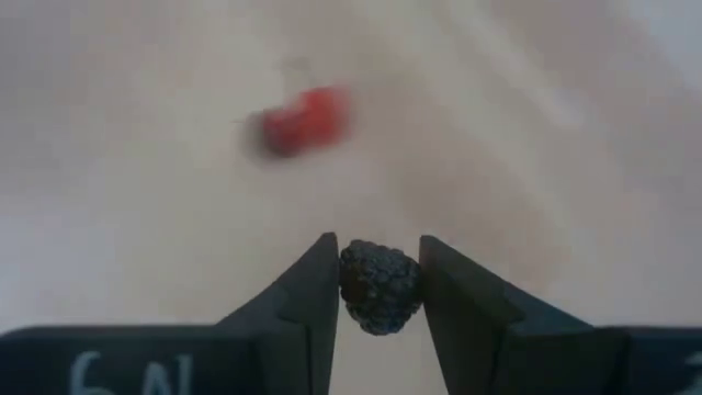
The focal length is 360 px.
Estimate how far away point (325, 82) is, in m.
0.20
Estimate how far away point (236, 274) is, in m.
0.20
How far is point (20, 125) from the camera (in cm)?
20.0
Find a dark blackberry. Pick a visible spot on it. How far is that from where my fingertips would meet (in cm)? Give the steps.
Where the fingertips would meet: at (387, 259), depth: about 10.9 cm
Dark blackberry: at (380, 286), depth: about 9.8 cm
Ahead = object depth - fingertip depth = 9.8 - 10.9 = -1.1 cm
Right of the fingertips: about -0.3 cm
Down from the fingertips: about 0.6 cm
Total distance = sqrt(ahead^2 + right^2 + down^2) = sqrt((-1.1)^2 + (-0.3)^2 + 0.6^2) = 1.3 cm
